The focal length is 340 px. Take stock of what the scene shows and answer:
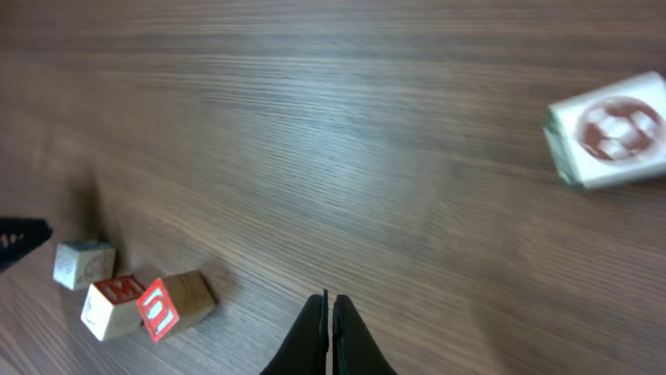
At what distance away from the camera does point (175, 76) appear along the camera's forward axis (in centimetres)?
25.1

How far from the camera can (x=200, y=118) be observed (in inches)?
9.37

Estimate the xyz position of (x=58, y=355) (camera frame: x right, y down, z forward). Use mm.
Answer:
(-249, 155, 308)

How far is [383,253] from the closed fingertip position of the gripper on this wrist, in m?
0.088

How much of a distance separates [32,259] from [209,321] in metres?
0.239

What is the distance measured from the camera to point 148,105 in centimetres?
26.3

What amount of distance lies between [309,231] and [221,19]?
0.525 feet

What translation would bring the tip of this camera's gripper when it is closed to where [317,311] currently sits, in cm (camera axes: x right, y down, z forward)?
(-0.3, -0.6, -1.6)

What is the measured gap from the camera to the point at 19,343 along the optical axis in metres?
0.338

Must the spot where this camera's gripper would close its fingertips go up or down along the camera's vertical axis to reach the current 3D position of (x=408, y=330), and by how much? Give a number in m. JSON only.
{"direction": "down", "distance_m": 0.038}

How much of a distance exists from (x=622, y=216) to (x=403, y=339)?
111 mm

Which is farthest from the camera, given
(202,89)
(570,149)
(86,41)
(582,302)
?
(86,41)

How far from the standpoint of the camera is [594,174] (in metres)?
0.115

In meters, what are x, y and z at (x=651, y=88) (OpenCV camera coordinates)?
(0.105, -0.032, 0.109)

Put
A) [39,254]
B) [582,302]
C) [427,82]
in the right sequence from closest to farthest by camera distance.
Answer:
[582,302] → [427,82] → [39,254]

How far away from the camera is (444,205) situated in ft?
0.543

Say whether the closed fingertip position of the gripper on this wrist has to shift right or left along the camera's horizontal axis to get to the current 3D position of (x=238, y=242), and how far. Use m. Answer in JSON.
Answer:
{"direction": "left", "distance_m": 0.059}

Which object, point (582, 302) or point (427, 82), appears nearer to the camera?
point (582, 302)

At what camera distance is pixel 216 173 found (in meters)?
0.230

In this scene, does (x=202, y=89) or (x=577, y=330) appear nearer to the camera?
(x=577, y=330)

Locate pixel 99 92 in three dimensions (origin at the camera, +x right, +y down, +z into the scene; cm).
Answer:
(-20.2, -8.3, 29.3)

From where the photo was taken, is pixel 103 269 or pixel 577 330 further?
pixel 103 269

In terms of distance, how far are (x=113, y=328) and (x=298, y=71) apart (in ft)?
0.714

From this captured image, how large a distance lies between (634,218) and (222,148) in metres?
0.220

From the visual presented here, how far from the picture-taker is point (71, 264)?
25.1 cm

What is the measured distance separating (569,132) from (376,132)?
3.46 inches

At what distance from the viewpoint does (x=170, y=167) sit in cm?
25.0
